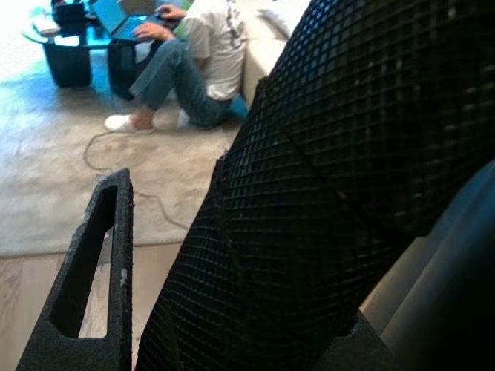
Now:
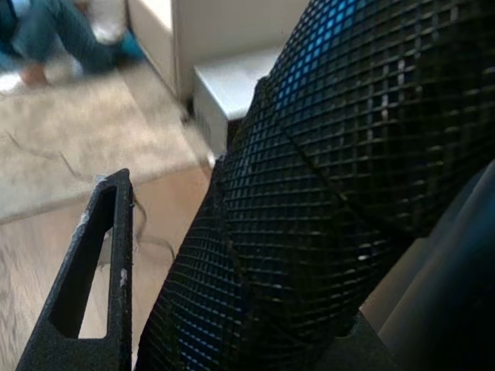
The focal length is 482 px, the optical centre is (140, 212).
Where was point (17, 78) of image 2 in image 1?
[126, 118]
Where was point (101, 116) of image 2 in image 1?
[200, 167]
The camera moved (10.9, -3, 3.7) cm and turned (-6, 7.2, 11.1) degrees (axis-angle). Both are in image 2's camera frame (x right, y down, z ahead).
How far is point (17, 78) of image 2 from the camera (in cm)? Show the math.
In image 1: (126, 118)
Lens distortion: small
With the camera's turn undone = (126, 118) rotated by (6, -7.2, -11.1) degrees = (40, 74)
Shift in x = 40 − 17 = 23 px
Pixels from centre = 40 − 140 = -100 px
Depth = (focal length × move right − pixels from centre × move ahead) / shift = (482 × 10.9 − (-100) × 3.7) / 23 = (5253.8 − (-370)) / 23 = 5623.8 / 23 = 244.5 cm
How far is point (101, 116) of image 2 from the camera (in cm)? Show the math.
In image 1: (200, 167)
Lens distortion: small
With the camera's turn undone = (200, 167) rotated by (6, -7.2, -11.1) degrees = (125, 111)
Shift in x = 125 − 101 = 24 px
Pixels from centre = 125 − 140 = -15 px
Depth = (focal length × move right − pixels from centre × move ahead) / shift = (482 × 10.9 − (-15) × 3.7) / 24 = (5253.8 − (-55.5)) / 24 = 5309.3 / 24 = 221.2 cm
